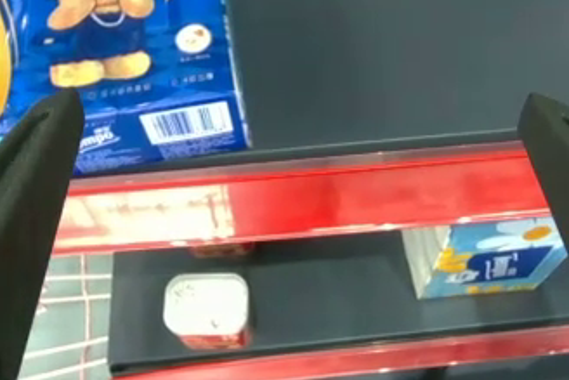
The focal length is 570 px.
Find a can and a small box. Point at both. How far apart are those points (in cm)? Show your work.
Can: pixel (207, 307), depth ≈ 58.0 cm
Small box: pixel (490, 257), depth ≈ 56.6 cm
Gap across the image ≈ 28.9 cm
Depth gap = 58.0 - 56.6 = 1.4 cm
Total distance = √(gap across the image² + depth gap²) = √(28.9² + 1.4²) = 28.9 cm
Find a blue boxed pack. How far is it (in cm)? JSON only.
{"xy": [117, 14], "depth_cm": 27.1}
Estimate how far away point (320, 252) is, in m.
0.70
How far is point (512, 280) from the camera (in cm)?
62.7
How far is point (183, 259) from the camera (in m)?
0.70
